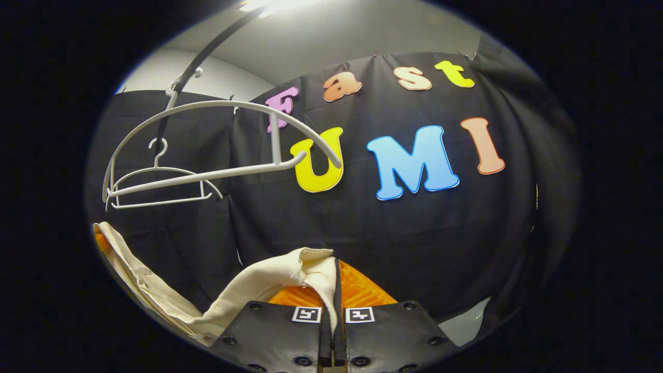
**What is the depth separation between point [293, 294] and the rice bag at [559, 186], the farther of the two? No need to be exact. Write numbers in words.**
Rice bag not visible

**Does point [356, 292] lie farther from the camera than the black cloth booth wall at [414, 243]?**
No

